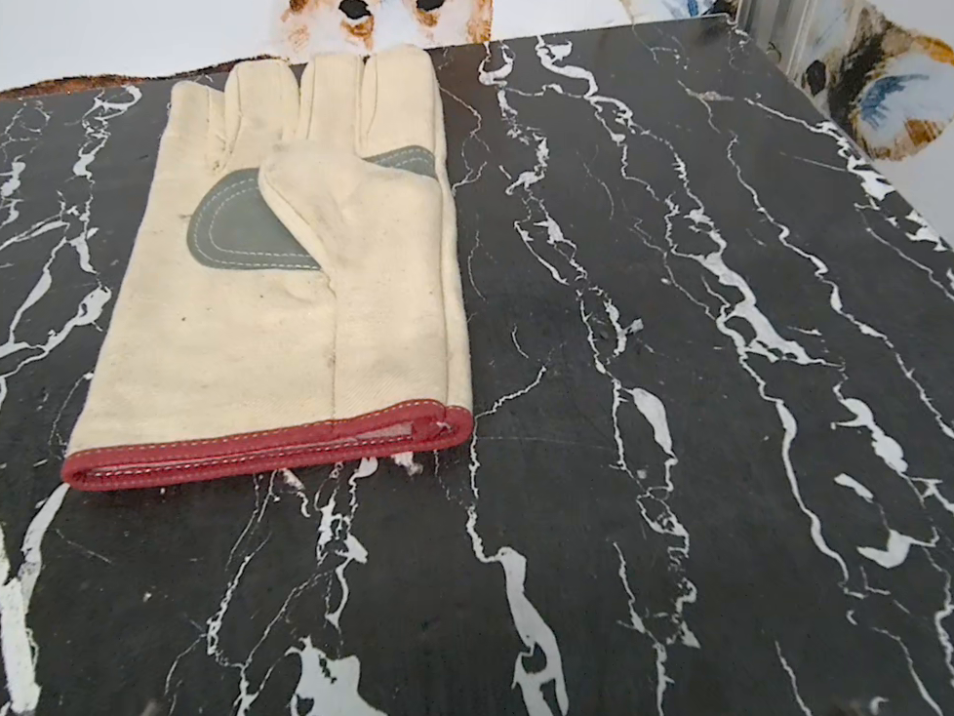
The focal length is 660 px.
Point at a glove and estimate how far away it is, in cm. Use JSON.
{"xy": [283, 350], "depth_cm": 23.3}
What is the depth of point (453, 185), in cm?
31.2
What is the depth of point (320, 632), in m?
0.18
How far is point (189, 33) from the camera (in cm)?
40.4
